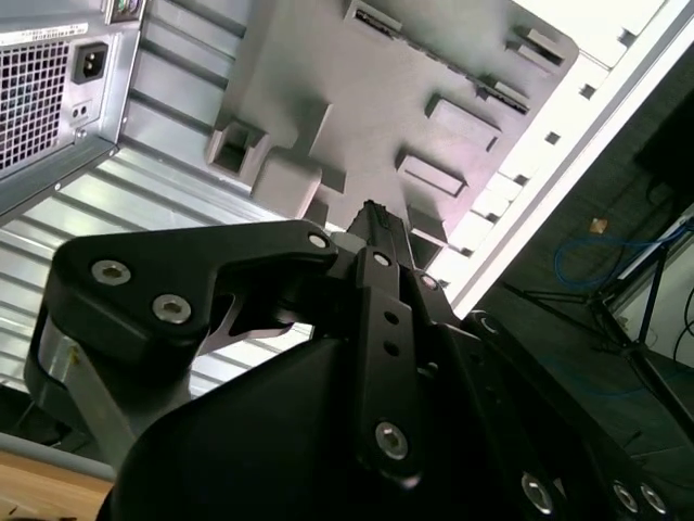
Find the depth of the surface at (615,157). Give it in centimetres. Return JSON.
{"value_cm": 115.6}
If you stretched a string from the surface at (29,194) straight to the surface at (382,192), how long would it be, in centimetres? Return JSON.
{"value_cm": 24.5}
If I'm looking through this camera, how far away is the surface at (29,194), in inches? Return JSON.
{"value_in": 10.1}
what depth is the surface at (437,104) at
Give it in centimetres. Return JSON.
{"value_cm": 30.9}
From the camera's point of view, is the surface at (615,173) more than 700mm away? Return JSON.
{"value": true}
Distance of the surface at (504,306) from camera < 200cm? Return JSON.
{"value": true}
